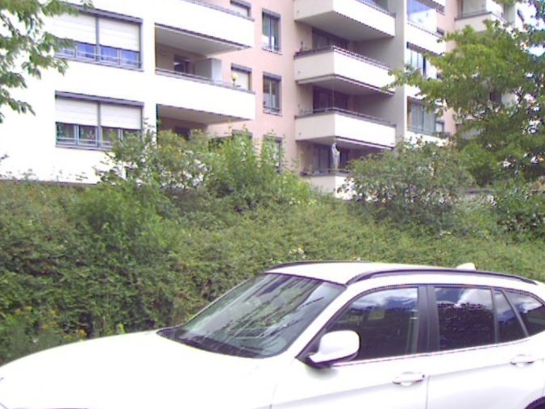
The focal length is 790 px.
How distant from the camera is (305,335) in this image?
14.4ft

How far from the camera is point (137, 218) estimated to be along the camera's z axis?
29.1 feet

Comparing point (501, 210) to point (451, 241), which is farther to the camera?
point (501, 210)

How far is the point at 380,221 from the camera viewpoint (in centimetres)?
1194

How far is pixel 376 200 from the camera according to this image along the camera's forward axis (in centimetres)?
1217

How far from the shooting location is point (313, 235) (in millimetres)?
10573

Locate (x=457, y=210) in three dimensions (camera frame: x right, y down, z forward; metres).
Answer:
(2.98, 0.10, 12.73)

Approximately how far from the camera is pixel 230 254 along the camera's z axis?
9572mm

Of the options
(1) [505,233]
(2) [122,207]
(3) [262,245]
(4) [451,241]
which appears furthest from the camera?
(1) [505,233]

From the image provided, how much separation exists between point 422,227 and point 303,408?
8064mm

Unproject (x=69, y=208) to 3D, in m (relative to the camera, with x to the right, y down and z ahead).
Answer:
(-2.30, 0.05, 9.11)

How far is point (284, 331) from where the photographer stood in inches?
173

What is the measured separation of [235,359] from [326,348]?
51cm

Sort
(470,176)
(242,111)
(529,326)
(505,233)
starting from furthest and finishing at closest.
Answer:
(242,111), (470,176), (505,233), (529,326)

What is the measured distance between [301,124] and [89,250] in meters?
30.1

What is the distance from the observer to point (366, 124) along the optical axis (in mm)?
39598

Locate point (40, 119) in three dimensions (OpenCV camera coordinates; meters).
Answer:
(-7.30, -2.53, 25.58)

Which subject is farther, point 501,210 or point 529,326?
point 501,210

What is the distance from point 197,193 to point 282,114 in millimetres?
27437

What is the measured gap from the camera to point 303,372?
435 centimetres

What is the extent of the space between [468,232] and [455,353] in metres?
8.49

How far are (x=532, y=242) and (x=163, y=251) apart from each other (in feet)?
24.1

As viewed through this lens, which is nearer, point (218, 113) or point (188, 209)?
point (188, 209)
